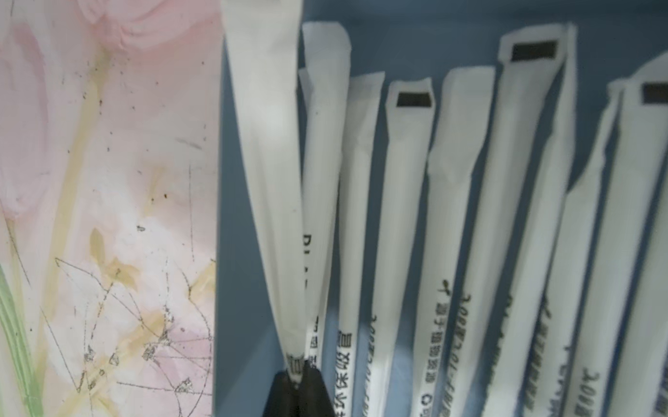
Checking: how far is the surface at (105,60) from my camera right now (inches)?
It's about 5.4 inches away.

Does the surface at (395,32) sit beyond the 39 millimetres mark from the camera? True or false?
true

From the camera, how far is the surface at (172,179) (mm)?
Somewhere near 137 millimetres.

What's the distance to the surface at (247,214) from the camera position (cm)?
I'd say 10.6 centimetres.

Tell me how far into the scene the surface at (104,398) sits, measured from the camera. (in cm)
16.9 centimetres.

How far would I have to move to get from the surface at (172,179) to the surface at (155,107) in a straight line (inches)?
That's roughly 1.2 inches.

